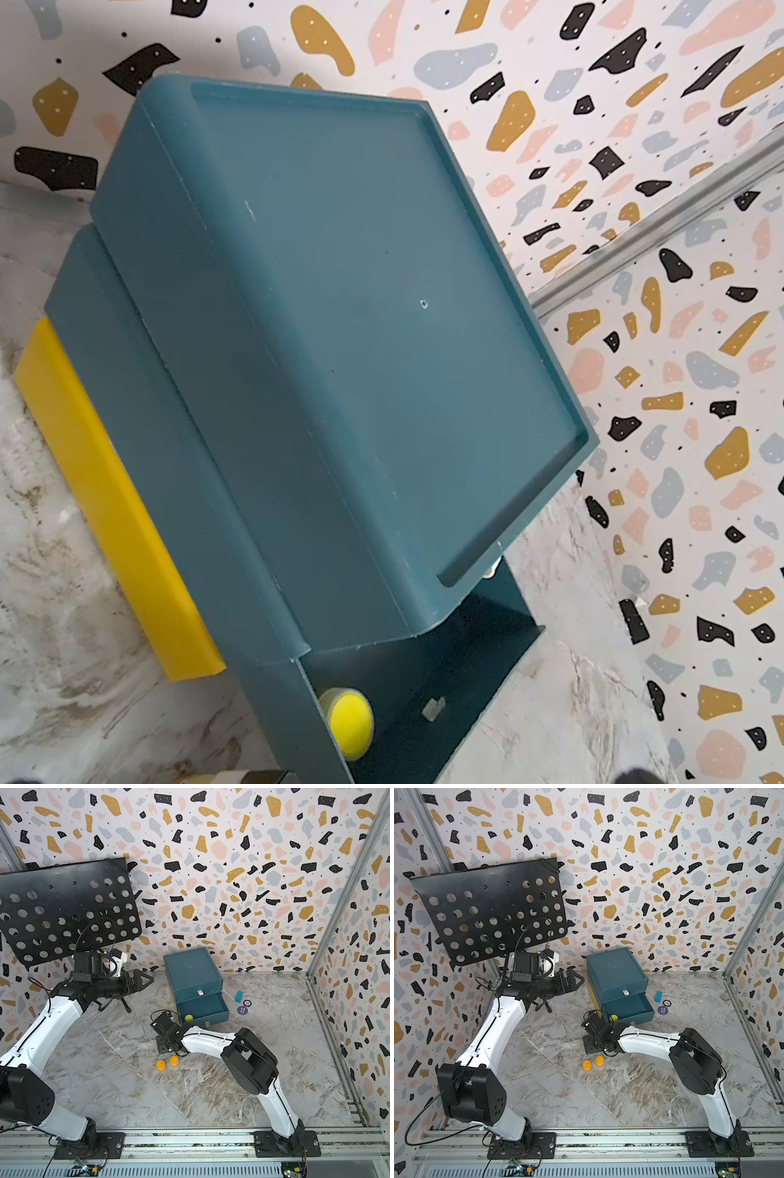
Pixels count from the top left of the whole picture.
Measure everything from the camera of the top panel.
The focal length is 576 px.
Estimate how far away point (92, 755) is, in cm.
32.4
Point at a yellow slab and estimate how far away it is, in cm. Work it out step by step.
Location: (112, 493)
Opposite edges: (28, 344), (200, 676)
Apparent span = sqrt((200 - 28)^2 + (676 - 344)^2) = 374 px
True span ≈ 19.3 cm
Depth = focal length * true span / apparent span = 576 * 19.3 / 374 = 29.7 cm
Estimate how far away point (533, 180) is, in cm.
58.7
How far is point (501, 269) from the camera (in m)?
0.307
